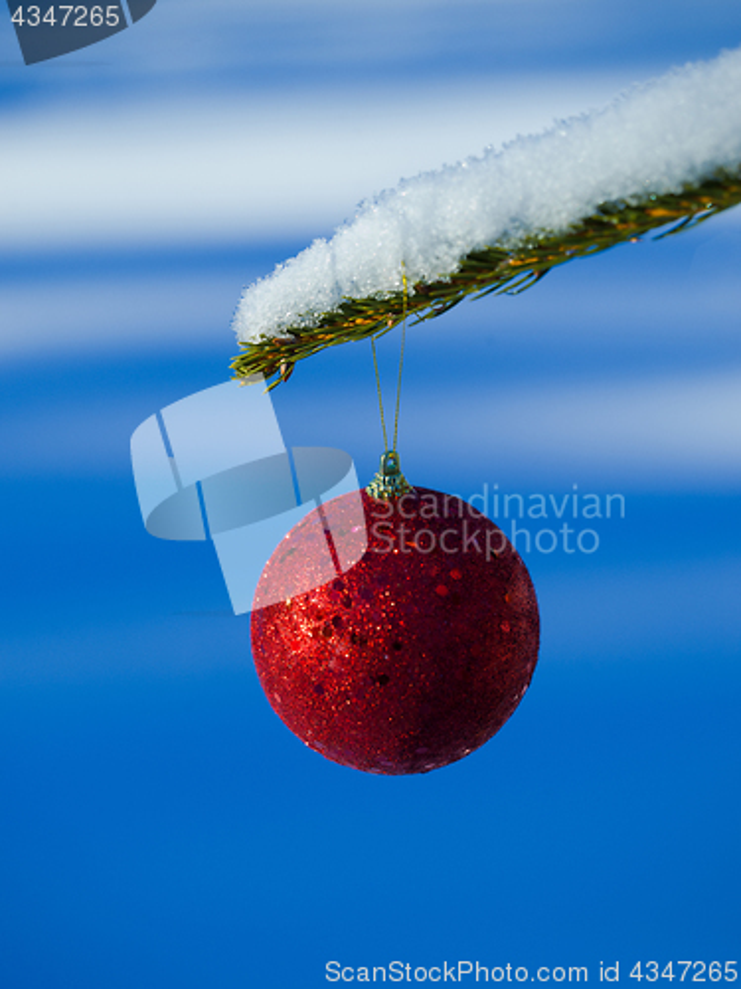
Find the depth of the red christmas ball ornament. Answer in metres.
Approximately 0.280m.
What's the camera depth reading for the ornament hanger loop at [390, 457], in metres?
Approximately 0.294m.
At what distance from the camera does point [415, 224] appear, in metres?
Approximately 0.266m.
